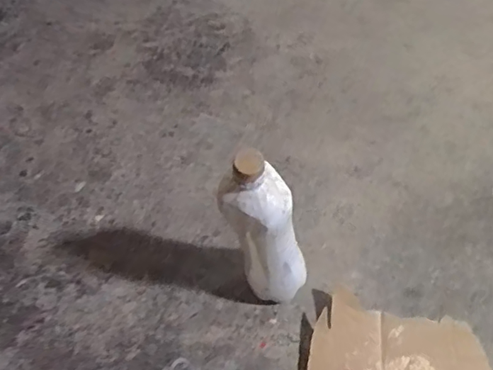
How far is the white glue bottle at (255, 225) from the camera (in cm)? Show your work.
Edges: (237, 153), (293, 297)
Physical span: about 18.4 cm
Span in pixels = sqrt((293 - 237)^2 + (297 - 153)^2) = 155 px
Focal length: about 520 px
Distance = focal length * physical span / span in pixels = 520 * 18.4 / 155 = 61.7 cm
